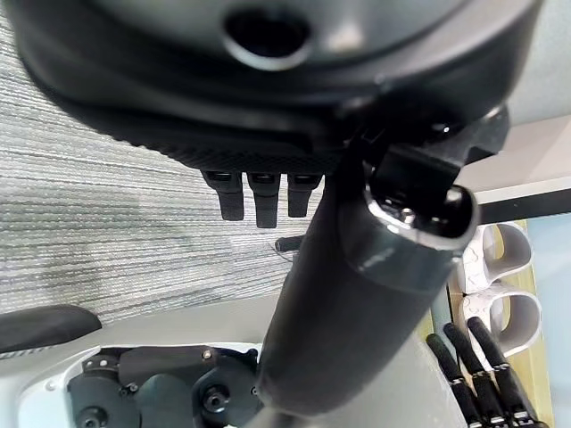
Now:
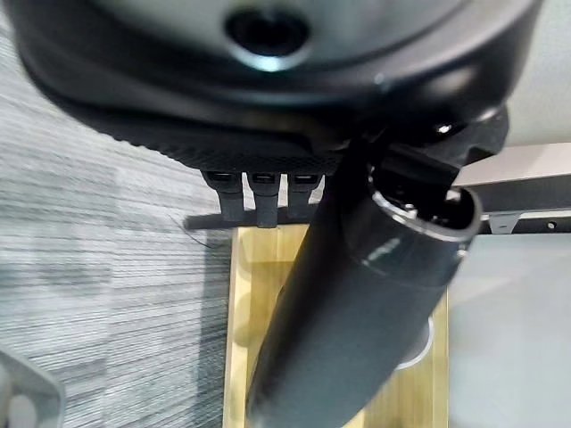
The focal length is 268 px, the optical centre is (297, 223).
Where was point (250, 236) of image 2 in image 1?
hidden
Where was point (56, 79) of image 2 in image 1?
on the gripper
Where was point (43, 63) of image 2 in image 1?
on the gripper
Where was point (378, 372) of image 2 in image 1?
on the gripper
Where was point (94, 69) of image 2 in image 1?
on the gripper
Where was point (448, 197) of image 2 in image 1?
on the gripper
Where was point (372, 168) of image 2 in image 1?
on the gripper
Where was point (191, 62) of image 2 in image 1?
on the gripper
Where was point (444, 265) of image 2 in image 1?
on the gripper
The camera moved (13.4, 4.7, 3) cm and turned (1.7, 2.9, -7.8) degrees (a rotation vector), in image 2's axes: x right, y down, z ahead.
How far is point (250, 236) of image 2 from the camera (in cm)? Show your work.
Match in image 1: hidden, so can't triangulate
Estimated depth ≈ 41.2 cm
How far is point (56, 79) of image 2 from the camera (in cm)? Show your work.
Match in image 1: it moves with the camera, so can't triangulate
Estimated depth ≈ 4.7 cm
